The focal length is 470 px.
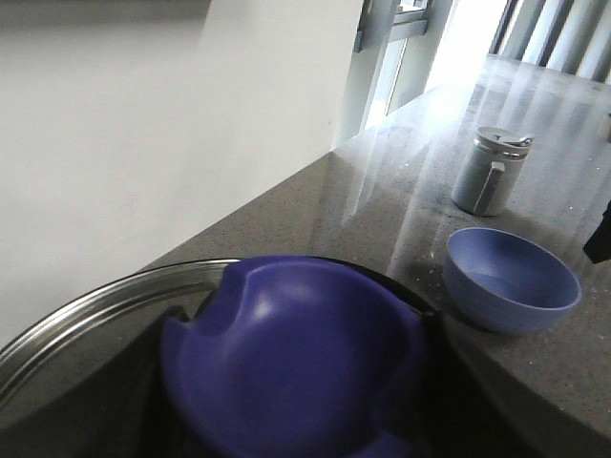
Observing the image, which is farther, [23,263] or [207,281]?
[23,263]

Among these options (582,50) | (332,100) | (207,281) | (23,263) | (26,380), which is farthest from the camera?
(582,50)

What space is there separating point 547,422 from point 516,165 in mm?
710

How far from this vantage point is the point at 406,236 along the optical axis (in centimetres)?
65.8

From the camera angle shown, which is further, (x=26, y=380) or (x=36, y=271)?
(x=36, y=271)

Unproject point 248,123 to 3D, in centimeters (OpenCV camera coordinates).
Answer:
(-7.0, -10.5, 57.4)

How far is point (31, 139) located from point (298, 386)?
1.034 feet

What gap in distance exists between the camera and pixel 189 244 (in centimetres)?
55.0

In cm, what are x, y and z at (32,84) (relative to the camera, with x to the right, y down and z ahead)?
(-18.3, -8.4, 31.8)

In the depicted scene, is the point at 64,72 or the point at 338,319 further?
the point at 64,72

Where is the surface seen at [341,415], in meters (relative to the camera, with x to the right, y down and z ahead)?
(0.007, 0.041, 0.093)

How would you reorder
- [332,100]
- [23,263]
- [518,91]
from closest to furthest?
[23,263] → [332,100] → [518,91]

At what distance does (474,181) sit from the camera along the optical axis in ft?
2.405

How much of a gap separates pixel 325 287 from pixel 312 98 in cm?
62.7

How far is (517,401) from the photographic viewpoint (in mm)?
73

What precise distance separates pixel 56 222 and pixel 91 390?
351 millimetres

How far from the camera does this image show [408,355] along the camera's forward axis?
0.100 metres

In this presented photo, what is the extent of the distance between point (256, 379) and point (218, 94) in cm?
43.8

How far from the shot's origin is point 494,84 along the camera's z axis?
1.641 m

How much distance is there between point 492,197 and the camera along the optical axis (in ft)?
2.379

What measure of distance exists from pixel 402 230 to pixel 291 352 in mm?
582

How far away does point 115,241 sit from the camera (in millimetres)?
450

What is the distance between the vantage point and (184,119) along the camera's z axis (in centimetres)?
46.7
